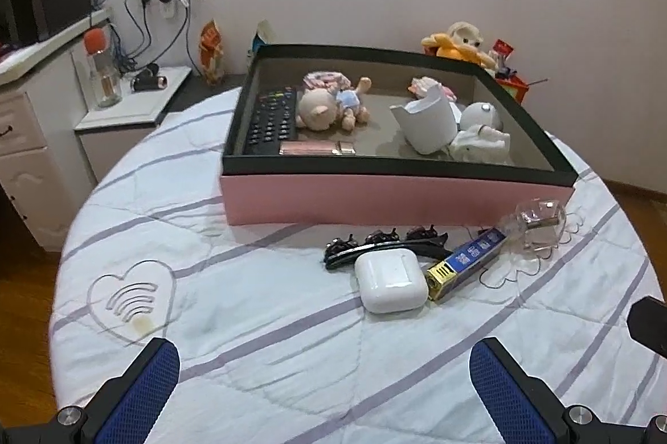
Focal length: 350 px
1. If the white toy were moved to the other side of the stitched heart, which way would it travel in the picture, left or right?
left
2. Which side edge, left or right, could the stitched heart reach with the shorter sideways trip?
left
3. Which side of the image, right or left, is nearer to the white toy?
right
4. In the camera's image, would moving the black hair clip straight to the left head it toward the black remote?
yes
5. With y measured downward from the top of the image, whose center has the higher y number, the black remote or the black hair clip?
the black hair clip
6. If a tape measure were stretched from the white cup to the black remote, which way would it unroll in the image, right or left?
left
